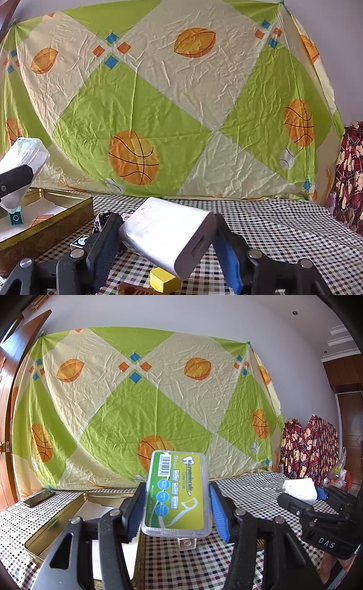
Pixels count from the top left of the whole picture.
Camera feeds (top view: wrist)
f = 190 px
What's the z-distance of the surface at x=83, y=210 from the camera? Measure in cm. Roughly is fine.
33
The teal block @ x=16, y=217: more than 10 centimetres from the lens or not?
Yes
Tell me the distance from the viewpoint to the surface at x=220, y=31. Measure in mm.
530
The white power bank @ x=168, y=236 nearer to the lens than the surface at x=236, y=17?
Yes
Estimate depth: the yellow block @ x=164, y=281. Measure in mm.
163
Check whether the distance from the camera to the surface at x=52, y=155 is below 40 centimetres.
No
